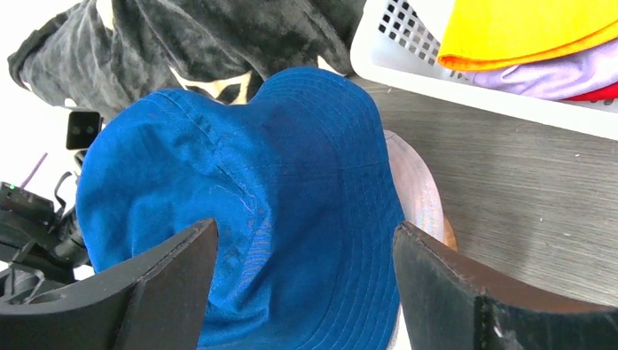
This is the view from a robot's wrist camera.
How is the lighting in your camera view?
Bright, with overexposed white areas at the left
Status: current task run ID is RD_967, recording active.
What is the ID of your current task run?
RD_967
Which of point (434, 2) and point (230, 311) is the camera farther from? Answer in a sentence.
It would be point (434, 2).
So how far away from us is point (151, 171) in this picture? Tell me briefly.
Roughly 233 millimetres from the viewpoint.
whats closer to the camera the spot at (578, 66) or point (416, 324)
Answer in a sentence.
Point (416, 324) is closer to the camera.
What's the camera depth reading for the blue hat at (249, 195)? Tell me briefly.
201 millimetres or so.
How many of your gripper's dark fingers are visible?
Two fingers
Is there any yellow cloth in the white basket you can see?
Yes, there is yellow cloth in the white basket.
